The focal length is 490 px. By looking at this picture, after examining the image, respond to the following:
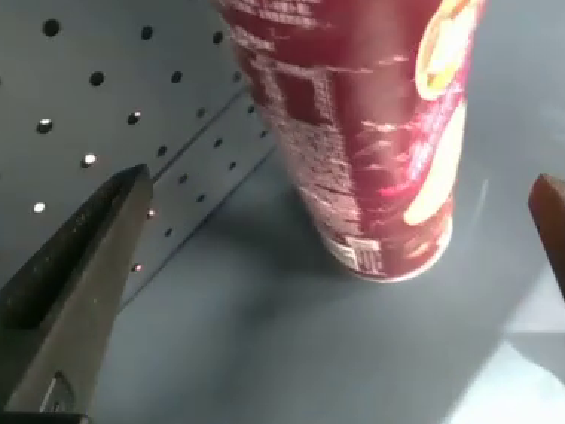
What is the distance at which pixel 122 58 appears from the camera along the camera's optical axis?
179 millimetres

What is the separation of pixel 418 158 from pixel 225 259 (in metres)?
0.155

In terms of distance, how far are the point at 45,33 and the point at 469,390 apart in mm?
218

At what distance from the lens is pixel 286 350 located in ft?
0.788

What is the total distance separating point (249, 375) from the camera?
239 millimetres

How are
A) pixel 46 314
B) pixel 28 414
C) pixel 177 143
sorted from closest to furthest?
pixel 28 414, pixel 46 314, pixel 177 143

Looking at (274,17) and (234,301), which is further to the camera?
(234,301)

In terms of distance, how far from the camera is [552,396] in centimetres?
20.7

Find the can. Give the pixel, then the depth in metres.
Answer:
(362, 104), 0.109 metres

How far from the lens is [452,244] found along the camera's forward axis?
0.244 meters

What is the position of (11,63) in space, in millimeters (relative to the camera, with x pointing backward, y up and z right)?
(-151, 46, -83)

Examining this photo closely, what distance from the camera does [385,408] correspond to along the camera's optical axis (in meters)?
0.218

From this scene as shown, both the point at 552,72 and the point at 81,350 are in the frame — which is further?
the point at 552,72

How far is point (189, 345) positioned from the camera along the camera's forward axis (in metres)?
0.252

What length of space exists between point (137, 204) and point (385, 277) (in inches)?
5.78

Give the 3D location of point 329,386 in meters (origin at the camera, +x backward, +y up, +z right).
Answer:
(-0.228, -0.082, 0.023)

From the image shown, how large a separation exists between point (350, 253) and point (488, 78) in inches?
6.03

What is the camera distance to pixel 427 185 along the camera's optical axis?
0.152m
